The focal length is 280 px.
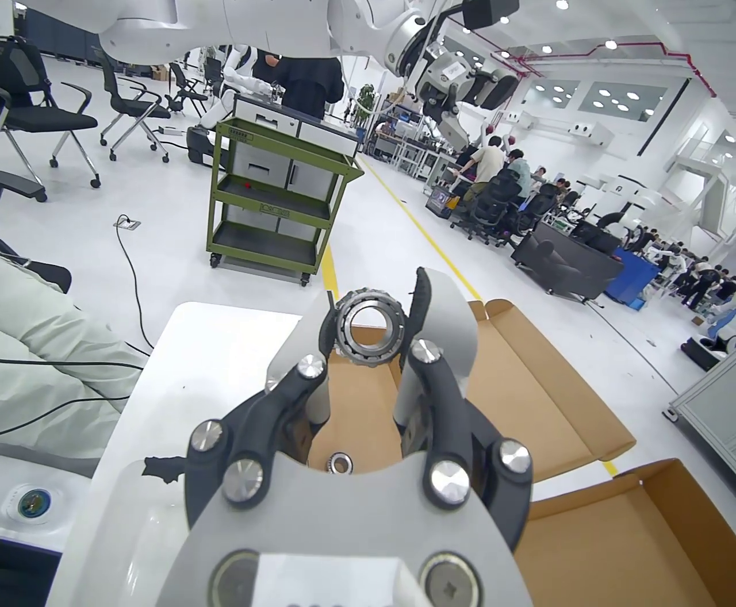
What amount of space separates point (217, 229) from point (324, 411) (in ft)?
5.847

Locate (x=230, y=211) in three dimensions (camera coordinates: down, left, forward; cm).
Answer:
(-51.7, 80.6, 170.8)

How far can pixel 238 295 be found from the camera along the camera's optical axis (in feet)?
4.777

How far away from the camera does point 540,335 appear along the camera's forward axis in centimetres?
52.2

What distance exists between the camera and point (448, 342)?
0.307ft

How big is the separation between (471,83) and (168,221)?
2.005 meters

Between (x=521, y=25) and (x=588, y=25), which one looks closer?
(x=588, y=25)

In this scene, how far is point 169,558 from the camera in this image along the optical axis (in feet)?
0.880

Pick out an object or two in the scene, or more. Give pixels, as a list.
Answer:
- silver roller bearing (370, 333)

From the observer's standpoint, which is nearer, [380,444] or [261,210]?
[380,444]

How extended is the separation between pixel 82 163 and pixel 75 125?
801mm

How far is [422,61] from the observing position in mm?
326

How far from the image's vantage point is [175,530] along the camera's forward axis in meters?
0.288

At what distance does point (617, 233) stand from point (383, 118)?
4.157m

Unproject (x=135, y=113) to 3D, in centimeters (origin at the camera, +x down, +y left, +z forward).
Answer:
(-148.7, 184.0, 212.5)

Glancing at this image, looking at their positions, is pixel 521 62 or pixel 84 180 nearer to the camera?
pixel 84 180

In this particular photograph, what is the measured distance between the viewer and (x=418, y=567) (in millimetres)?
45

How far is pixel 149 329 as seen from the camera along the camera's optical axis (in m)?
1.122
